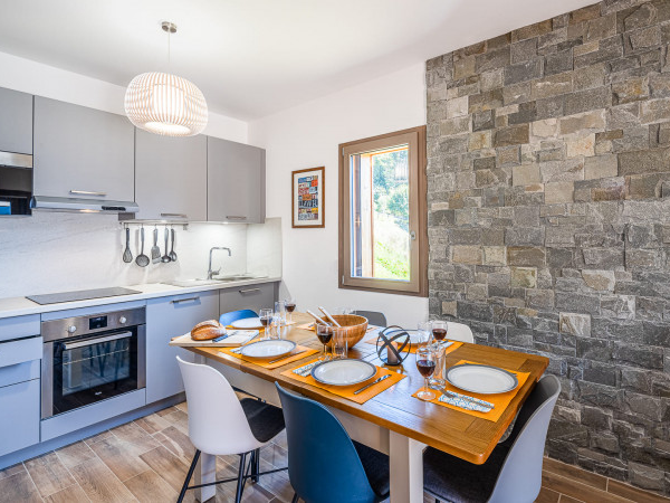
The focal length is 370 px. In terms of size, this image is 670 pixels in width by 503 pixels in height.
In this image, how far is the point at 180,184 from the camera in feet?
9.80

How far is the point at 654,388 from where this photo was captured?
213cm

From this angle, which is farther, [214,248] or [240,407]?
[214,248]

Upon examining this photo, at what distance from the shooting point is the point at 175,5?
75.9 inches

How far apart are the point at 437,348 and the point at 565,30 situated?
210 cm

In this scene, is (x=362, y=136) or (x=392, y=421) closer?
(x=392, y=421)

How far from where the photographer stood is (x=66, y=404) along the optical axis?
213 cm

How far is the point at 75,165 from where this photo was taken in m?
2.34

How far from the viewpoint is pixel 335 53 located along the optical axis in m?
2.60

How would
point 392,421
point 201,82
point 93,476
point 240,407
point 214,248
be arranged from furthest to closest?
1. point 214,248
2. point 201,82
3. point 93,476
4. point 240,407
5. point 392,421

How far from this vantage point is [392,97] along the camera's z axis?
9.69ft

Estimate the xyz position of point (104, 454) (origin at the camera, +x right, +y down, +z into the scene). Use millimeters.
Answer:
(-1436, 1261, 2114)

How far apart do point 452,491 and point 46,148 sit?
2.89 metres

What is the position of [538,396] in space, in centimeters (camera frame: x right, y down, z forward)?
(74, 53, 145)

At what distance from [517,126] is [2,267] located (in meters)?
3.53

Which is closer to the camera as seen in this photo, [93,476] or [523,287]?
[93,476]

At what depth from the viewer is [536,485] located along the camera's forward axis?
134 centimetres

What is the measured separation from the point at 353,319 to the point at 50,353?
1.86 meters

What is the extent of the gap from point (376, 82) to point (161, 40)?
165cm

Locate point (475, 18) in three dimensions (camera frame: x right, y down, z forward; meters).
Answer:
(0.81, -1.38, 2.30)

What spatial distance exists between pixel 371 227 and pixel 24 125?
258 centimetres

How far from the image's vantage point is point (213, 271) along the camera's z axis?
3.66 meters

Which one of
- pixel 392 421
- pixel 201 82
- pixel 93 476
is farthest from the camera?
pixel 201 82
